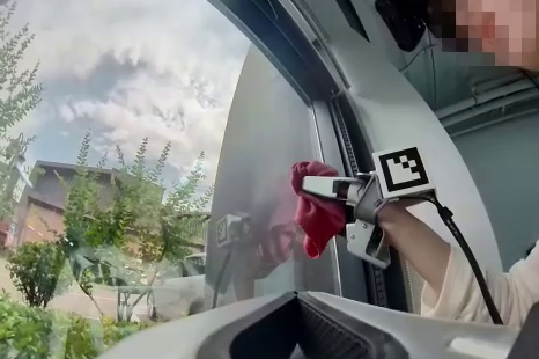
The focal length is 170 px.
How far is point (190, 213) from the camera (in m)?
1.964
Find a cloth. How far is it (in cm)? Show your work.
Pixel: (319, 214)
Opposite edges: (296, 210), (344, 206)
Span in pixels = sqrt((344 - 296)^2 + (210 - 206)^2) = 48 px
True span: about 7.9 cm
Distance from the camera = focal length * true span / span in pixels = 170 * 7.9 / 48 = 28.0 cm
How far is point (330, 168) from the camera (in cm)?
30.0
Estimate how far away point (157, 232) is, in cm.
168.9
